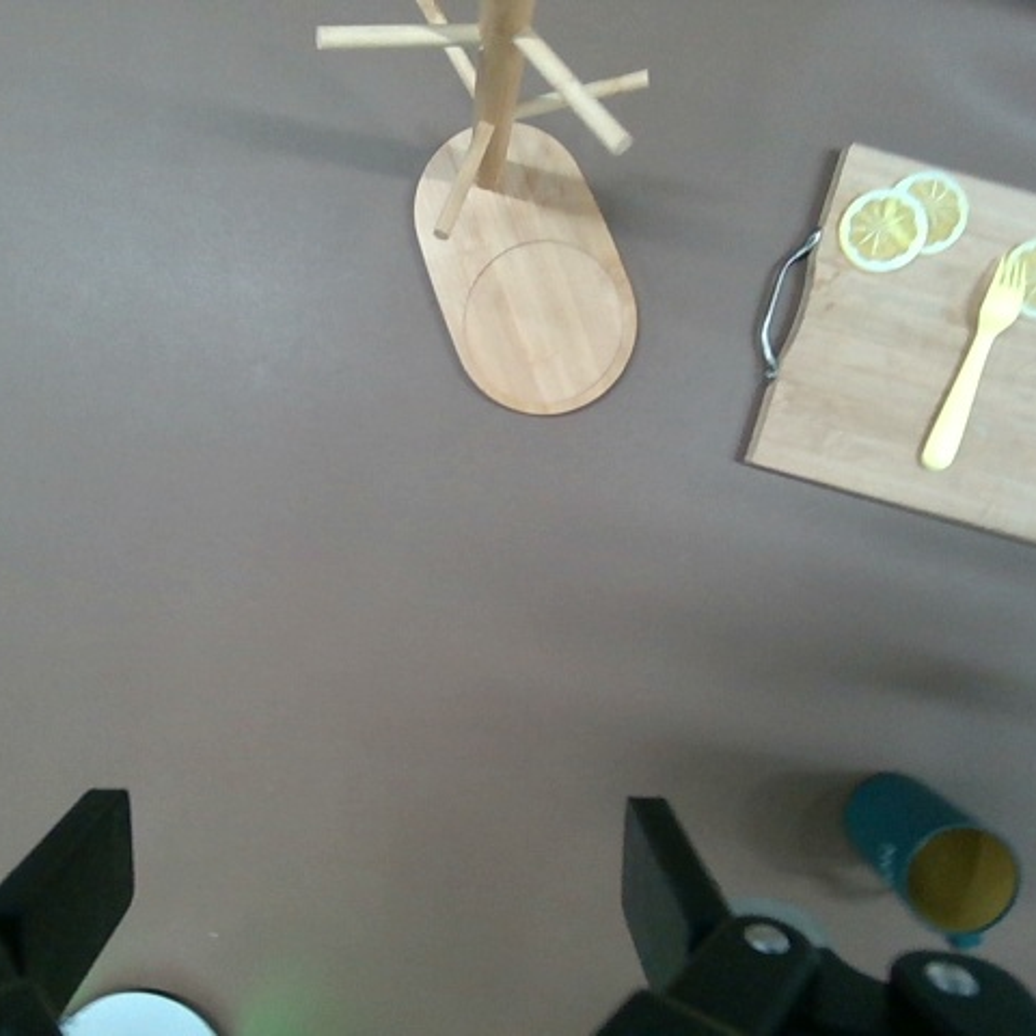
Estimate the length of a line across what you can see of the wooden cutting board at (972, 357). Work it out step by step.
Actual size: about 23.7 cm
Opposite edges: (929, 511), (1019, 191)
Apparent size = sqrt((1019 - 929)^2 + (511 - 191)^2) = 332 px
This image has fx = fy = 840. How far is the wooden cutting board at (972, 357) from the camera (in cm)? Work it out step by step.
Depth = focal length * actual size / apparent size = 840 * 23.7 / 332 = 60.0 cm
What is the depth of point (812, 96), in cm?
60.8
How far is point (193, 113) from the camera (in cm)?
62.2
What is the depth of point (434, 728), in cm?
66.9
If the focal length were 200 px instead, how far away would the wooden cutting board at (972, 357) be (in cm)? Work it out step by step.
Depth = focal length * actual size / apparent size = 200 * 23.7 / 332 = 14.3 cm
